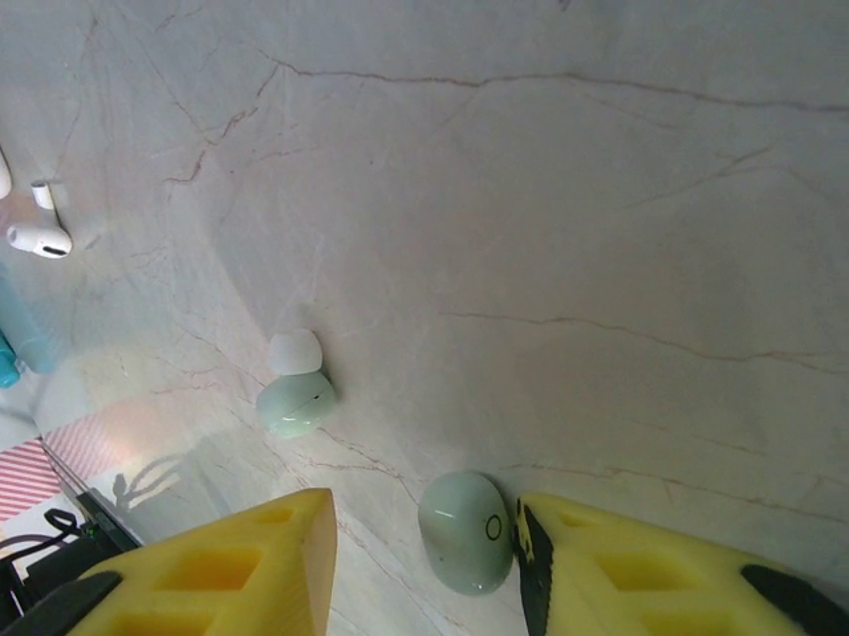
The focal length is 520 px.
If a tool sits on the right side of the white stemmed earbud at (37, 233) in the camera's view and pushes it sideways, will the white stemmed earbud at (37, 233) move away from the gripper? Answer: Yes.
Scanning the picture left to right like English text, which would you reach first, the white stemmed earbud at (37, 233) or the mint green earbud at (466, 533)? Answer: The white stemmed earbud.
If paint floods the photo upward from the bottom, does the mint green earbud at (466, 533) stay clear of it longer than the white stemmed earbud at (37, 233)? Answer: No.
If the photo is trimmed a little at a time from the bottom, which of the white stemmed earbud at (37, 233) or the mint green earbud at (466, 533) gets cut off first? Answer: The mint green earbud.
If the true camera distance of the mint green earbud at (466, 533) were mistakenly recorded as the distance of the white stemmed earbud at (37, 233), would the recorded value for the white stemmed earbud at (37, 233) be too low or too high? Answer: Too low.
